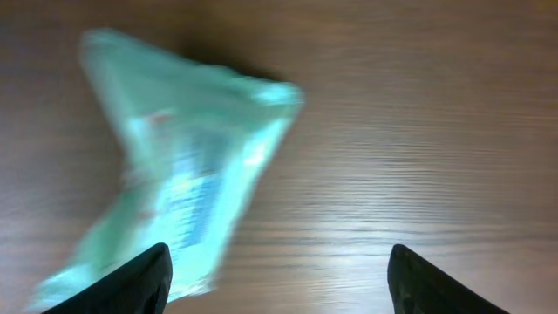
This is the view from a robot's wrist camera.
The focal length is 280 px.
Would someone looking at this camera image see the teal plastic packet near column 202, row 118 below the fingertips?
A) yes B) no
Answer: B)
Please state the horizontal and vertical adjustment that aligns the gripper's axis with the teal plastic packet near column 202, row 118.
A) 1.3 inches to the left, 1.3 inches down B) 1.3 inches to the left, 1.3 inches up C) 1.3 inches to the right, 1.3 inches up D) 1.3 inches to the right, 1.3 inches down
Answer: B)
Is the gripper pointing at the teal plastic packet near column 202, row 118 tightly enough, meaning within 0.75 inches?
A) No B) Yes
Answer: A)
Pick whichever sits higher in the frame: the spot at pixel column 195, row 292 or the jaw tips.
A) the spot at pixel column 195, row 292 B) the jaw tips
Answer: B)
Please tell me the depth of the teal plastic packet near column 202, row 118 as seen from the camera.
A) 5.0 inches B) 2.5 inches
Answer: A)
